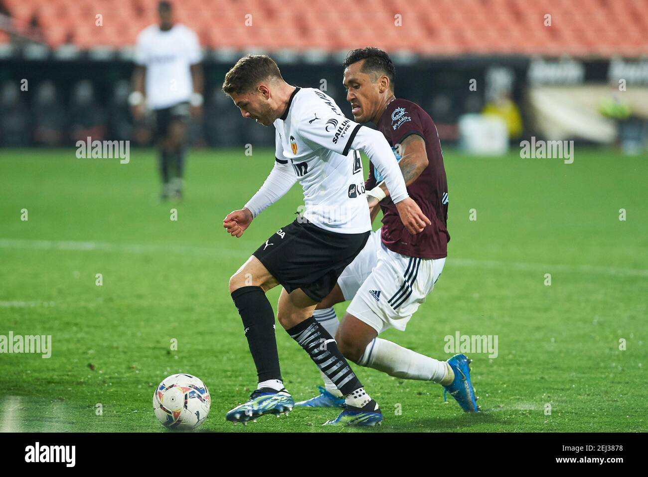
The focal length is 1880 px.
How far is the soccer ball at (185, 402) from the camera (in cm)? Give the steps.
Edges: (152, 402), (211, 402)
Actual size: about 26.0 cm
Size in the image = 211 - 152 = 59 px
Depth = focal length * actual size / size in the image = 1880 * 26.0 / 59 = 828.5 cm
